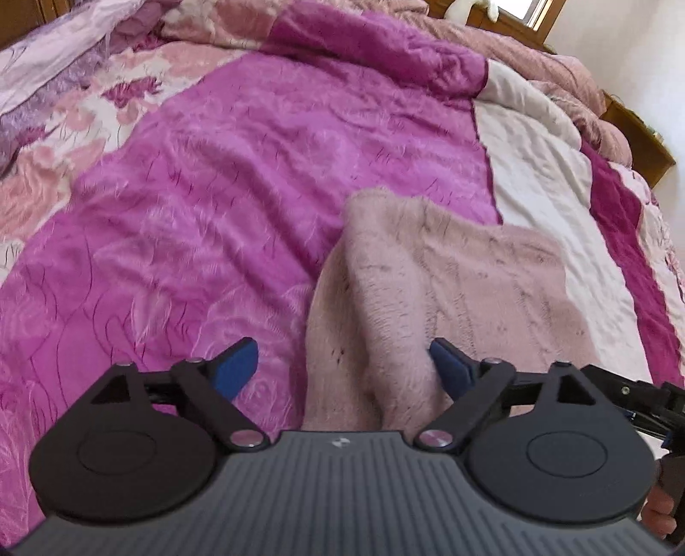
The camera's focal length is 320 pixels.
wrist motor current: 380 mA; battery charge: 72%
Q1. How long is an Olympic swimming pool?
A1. 50 metres

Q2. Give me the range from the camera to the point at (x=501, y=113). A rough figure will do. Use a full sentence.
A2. The range from the camera to the point at (x=501, y=113) is 0.51m.

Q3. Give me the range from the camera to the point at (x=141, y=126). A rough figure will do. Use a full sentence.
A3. Looking through the camera, the point at (x=141, y=126) is about 0.26m away.

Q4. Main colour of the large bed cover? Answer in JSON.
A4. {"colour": "magenta purple"}

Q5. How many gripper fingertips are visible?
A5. There are two gripper fingertips visible.

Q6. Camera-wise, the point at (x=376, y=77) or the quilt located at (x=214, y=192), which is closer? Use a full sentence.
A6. Checking the point at (x=376, y=77) against the quilt located at (x=214, y=192), the one with less depth is the quilt located at (x=214, y=192).

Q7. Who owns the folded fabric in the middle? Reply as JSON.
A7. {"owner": null, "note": "can't tell from the photo"}

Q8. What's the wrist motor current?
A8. The wrist motor current is 380 mA.

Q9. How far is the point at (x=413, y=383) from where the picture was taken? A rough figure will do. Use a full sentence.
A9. In camera coordinates, the point at (x=413, y=383) has a depth of 0.13m.

